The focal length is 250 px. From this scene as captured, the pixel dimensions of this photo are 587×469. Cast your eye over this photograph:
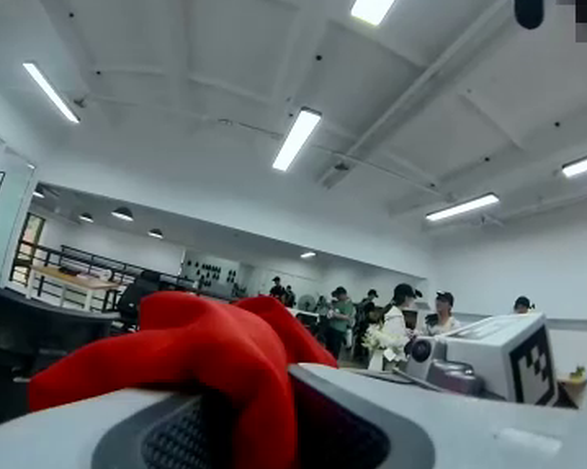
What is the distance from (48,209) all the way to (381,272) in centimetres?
794.1

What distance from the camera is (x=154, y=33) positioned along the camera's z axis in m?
2.275

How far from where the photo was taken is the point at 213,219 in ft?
13.741

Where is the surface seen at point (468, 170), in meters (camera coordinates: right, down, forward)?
(2.793, -1.023, 3.549)

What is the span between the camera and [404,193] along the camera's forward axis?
480.7cm

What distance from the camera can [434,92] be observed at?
2415 millimetres

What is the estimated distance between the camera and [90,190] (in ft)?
11.648

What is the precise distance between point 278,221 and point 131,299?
9.185ft

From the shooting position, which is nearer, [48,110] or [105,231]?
[48,110]

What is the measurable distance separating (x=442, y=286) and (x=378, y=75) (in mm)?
4506

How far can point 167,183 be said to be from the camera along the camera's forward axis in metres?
4.003

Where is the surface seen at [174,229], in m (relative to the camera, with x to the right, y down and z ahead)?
(-2.446, -0.120, 4.704)

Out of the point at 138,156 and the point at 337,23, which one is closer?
the point at 337,23

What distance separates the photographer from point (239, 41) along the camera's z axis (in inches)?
96.70

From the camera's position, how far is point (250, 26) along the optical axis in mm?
2261

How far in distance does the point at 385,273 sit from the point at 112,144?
6441mm

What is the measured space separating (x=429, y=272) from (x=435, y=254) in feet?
1.454

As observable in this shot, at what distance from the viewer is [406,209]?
4891mm

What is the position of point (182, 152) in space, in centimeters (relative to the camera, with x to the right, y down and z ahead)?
(-200.3, -153.3, 413.5)

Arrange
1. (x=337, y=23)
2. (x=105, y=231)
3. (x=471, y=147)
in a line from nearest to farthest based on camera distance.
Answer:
(x=337, y=23)
(x=471, y=147)
(x=105, y=231)

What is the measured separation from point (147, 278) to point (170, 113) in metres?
2.779

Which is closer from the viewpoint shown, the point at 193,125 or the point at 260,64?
the point at 260,64

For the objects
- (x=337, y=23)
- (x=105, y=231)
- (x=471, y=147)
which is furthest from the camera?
(x=105, y=231)
